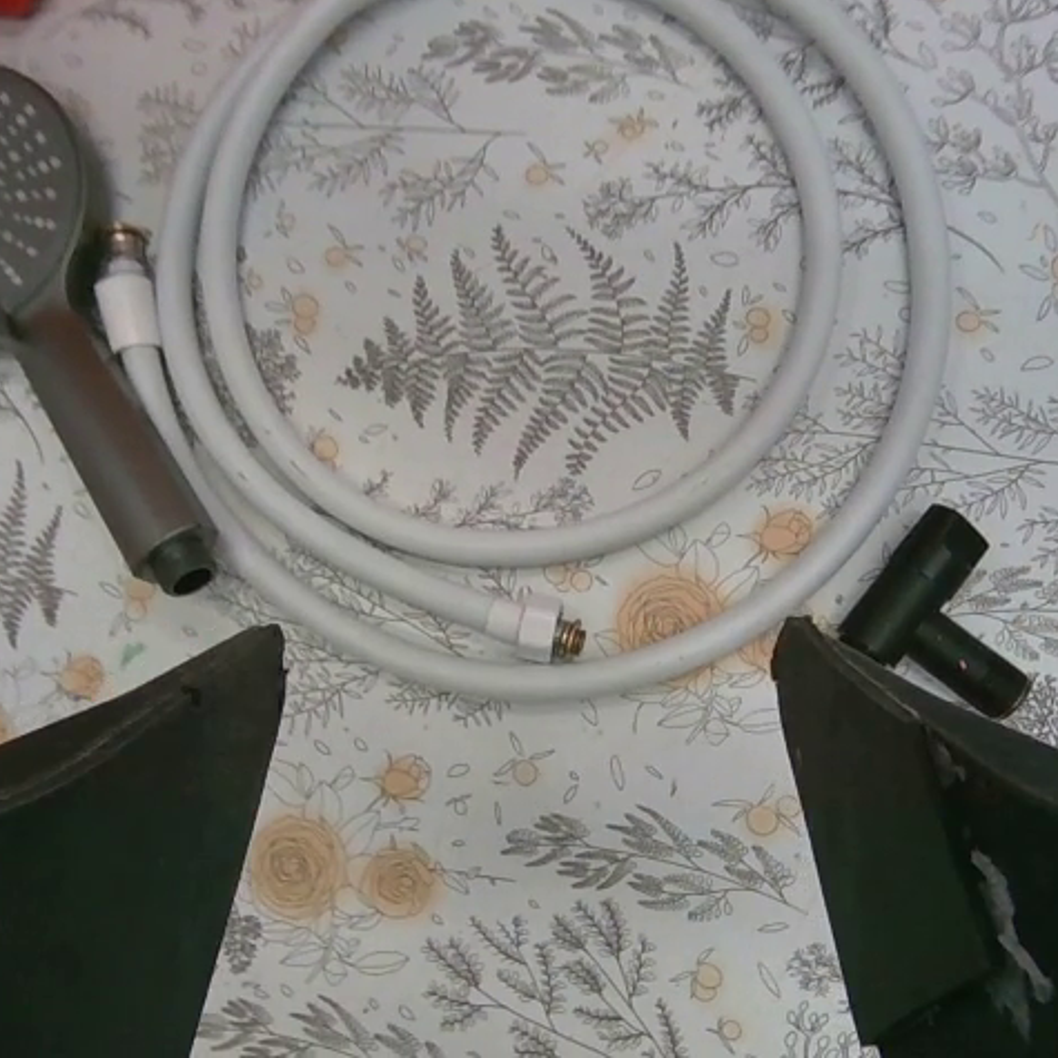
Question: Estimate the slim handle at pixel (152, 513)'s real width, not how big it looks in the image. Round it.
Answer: The slim handle at pixel (152, 513) is roughly 3 cm across.

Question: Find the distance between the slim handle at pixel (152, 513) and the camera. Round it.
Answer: In camera coordinates, the slim handle at pixel (152, 513) has a depth of 30 cm.

